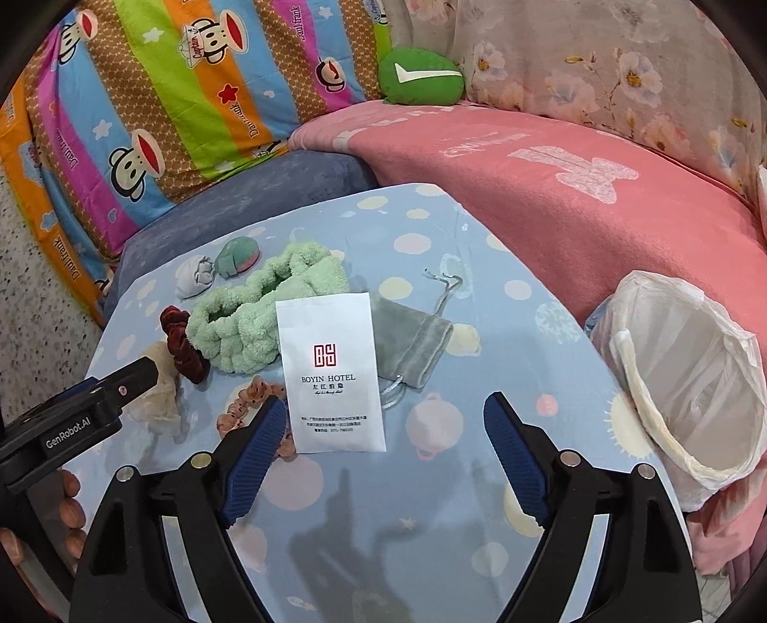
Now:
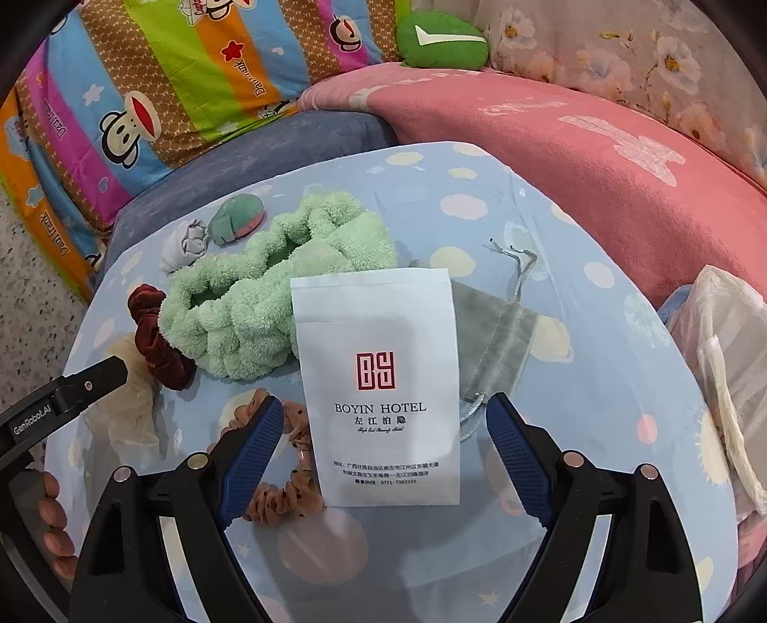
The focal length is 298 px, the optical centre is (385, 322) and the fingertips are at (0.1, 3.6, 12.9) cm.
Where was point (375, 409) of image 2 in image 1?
[324, 379]
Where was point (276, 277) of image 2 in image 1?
[268, 301]
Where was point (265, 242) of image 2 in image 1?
[260, 278]
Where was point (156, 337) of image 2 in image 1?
[184, 341]
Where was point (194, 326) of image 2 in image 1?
[212, 334]
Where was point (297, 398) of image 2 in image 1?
[281, 381]
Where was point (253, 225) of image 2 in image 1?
[251, 263]
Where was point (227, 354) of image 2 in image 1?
[234, 354]
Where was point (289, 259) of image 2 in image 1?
[276, 289]
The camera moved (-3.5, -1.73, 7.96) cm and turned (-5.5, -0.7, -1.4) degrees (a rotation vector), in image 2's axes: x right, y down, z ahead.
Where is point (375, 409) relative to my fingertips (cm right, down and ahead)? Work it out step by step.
Same point in image 1: (324, 379)
Lens distortion: small
With the camera's turn undone = (324, 379) rotated by (5.5, 0.7, 1.4) degrees = (328, 348)
Parallax in y = 348 - 409 = -61 px
Pixels from centre = 348 - 322 = 26 px
Depth = (focal length · move down - pixels from centre · move ahead) / parallax = (298 · (-1.73) - 26 · 7.96) / (-61) = (-515.54 - 206.96) / (-61) = -722.5 / (-61) = 11.8 cm
Right of the camera = (x - centre x) · depth / focal length = (375 - 385) · 11.8 / 298 = -0.4 cm
Down from the camera = (y - centre y) · depth / focal length = (409 - 322) · 11.8 / 298 = 3.4 cm
Offset = (right, down, depth) - fingertips = (-0.4, 3.4, 11.8) - (0.1, 3.6, 12.9) = (-0.5, -0.2, -1.1) cm
Between the fingers? yes
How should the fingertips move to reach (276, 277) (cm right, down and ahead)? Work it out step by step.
Same point in image 1: (268, 301)
Lens distortion: small
With the camera's turn undone = (268, 301) rotated by (5.5, 0.7, 1.4) degrees = (272, 269)
Parallax in y = 269 - 277 = -8 px, too small to triangulate
Depth ≈ 14.9 cm
Right of the camera ≈ -5.7 cm
Down from the camera ≈ -2.4 cm
Offset = (right, down, depth) - fingertips = (-5.7, -2.4, 14.9) - (0.1, 3.6, 12.9) = (-5.8, -6.0, 2.0) cm
Between the fingers? no
